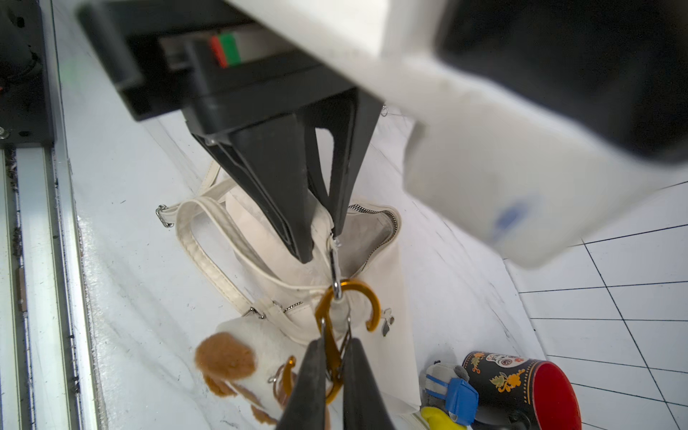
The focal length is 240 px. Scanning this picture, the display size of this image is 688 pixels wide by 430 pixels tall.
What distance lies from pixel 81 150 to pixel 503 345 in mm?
740

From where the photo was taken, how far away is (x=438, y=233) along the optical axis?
0.496 m

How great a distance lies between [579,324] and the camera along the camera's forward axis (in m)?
0.476

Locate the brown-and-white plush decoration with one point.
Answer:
(227, 357)

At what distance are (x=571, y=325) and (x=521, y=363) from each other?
250 millimetres

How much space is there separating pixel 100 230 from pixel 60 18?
29.0 centimetres

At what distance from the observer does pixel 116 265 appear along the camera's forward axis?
0.888 feet

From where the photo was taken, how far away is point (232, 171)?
3.96 inches

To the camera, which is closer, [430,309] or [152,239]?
[152,239]

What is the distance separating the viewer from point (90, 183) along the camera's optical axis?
284 millimetres

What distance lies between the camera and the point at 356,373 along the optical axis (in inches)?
2.91

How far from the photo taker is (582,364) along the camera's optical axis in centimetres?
47.7

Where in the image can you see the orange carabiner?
(348, 285)

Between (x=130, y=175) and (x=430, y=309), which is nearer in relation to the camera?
(x=130, y=175)

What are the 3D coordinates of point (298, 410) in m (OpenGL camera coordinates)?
(-0.009, -0.047, -0.062)

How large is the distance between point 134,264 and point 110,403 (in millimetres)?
127

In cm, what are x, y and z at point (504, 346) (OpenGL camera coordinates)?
(33.7, -24.3, -47.7)

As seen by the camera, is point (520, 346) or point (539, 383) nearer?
point (539, 383)

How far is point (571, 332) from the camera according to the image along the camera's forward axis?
0.488 meters
